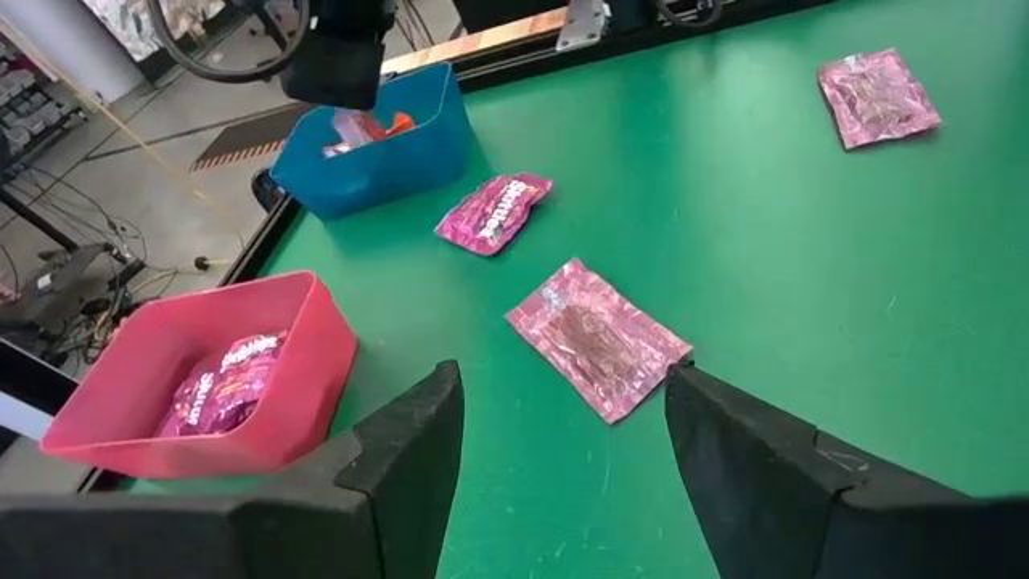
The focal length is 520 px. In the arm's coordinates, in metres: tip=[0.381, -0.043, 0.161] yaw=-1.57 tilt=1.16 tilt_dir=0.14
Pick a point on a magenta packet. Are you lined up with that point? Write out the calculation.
Magenta packet: at (494, 209)
Where the gripper would land if it went straight down: below the picture
Gap right in the picture ≈ -0.080 m
Gap up in the picture ≈ 0.287 m
Picture right, in the arm's axes = (cos(yaw), sin(yaw)) = (cos(-1.57), sin(-1.57)) = (0.001, -1.000)
Picture up, in the arm's axes = (-sin(yaw), cos(yaw)) = (1.000, 0.001)
Move = gap right × picture right + gap up × picture up = -0.080 × (0.001, -1.000) + 0.287 × (1.000, 0.001) = (0.287, 0.080) m
New position = tip + move = (0.381, -0.043) + (0.287, 0.080) = (0.668, 0.037) m
Length of the move = √(0.287² + 0.080²) = 0.298 m
Lined up (within 0.02 m)? 0.298 ≥ 0.02, so no
